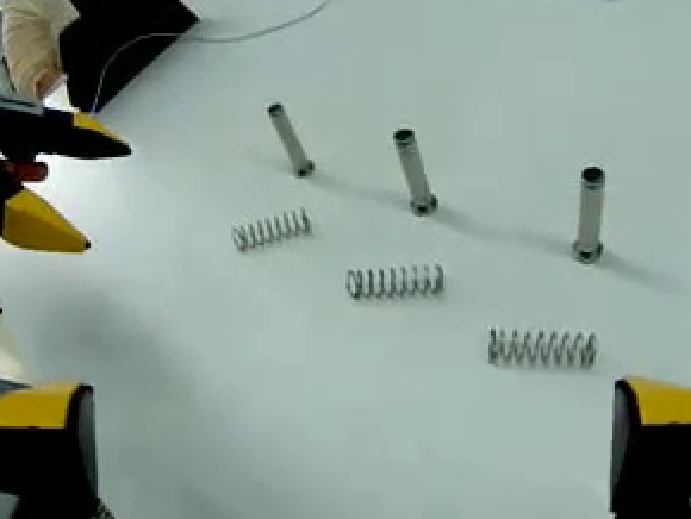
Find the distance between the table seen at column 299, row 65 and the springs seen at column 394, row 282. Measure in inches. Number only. 11.5
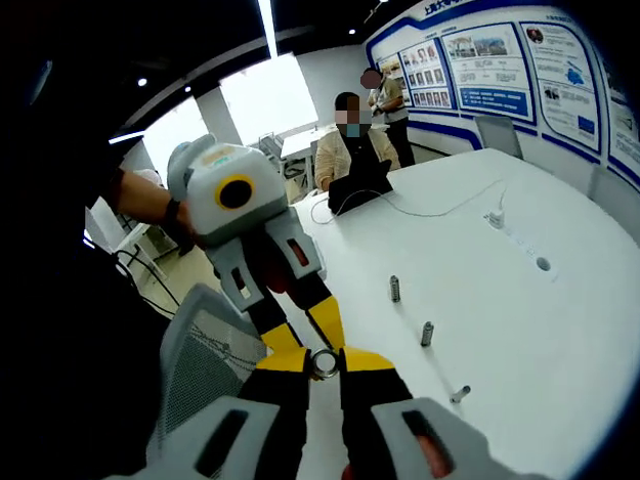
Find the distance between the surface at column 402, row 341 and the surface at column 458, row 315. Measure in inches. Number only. 4.1
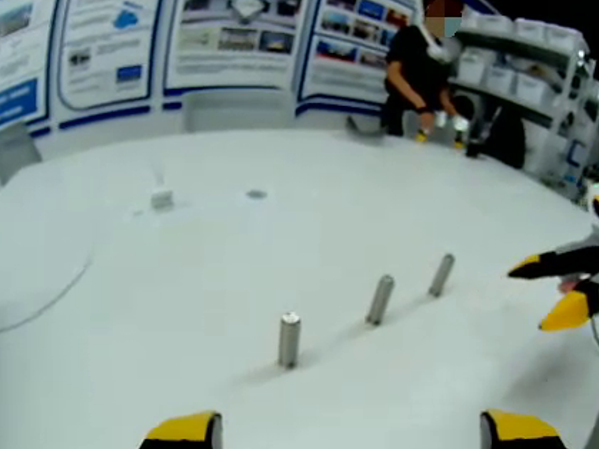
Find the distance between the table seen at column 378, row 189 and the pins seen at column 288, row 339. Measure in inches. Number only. 19.5
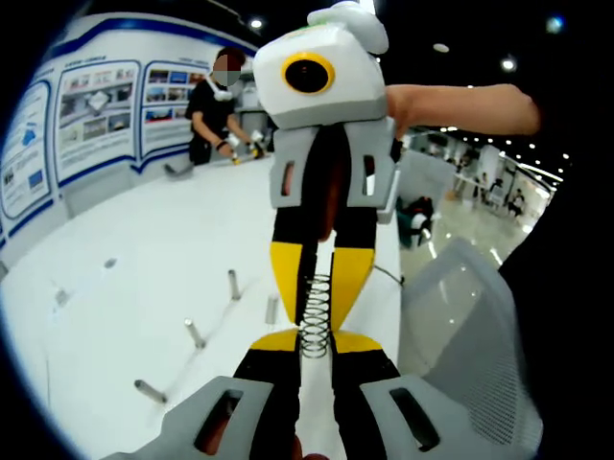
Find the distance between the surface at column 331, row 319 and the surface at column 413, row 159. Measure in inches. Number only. 56.7
